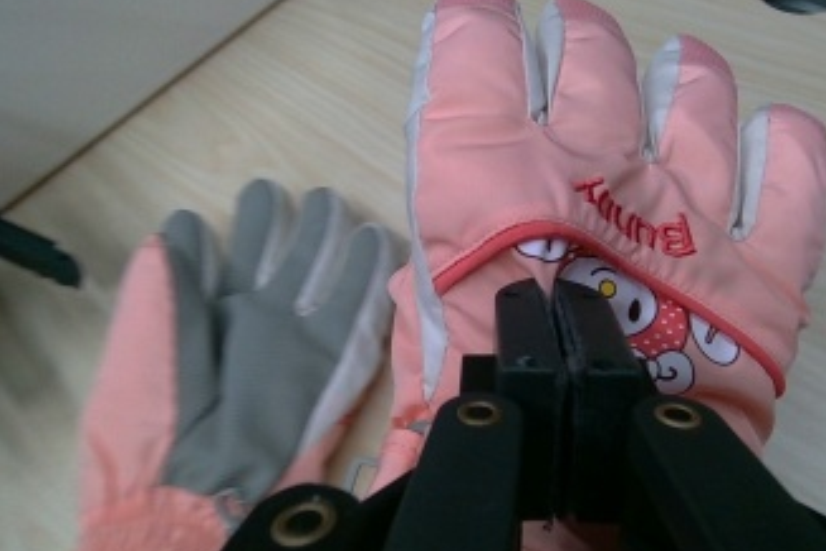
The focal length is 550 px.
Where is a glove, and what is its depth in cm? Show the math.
Location: (246, 345)
Opposite edges: (105, 360), (341, 428)
Span in pixels = sqrt((341 - 105)^2 + (428 - 360)^2) = 246 px
Physical span ≈ 9.6 cm
Depth = focal length * physical span / span in pixels = 550 * 9.6 / 246 = 21.5 cm
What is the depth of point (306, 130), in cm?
31.9
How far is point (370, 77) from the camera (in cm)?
33.1
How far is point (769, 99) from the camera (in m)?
0.266
